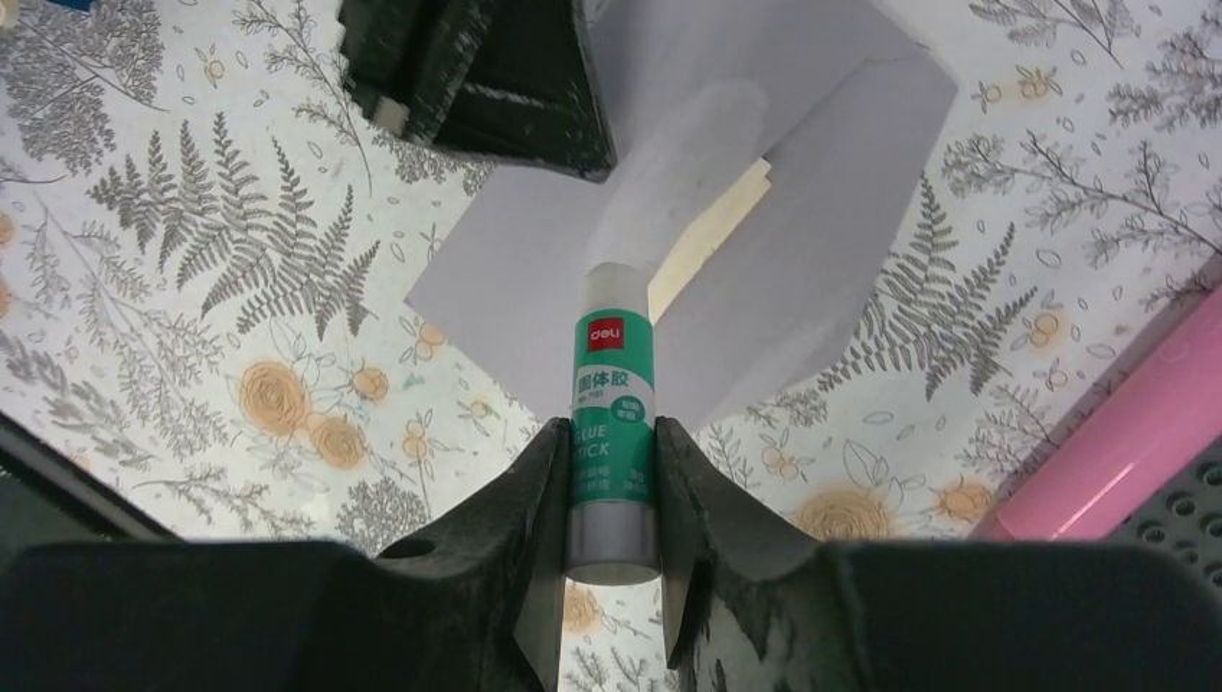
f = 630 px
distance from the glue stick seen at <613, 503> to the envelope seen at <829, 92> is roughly 20.1 centimeters
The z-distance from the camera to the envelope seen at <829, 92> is 24.7 centimeters.
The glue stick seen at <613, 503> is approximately 1.7 centimeters in width.
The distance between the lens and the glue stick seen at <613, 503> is 12.3 centimeters.
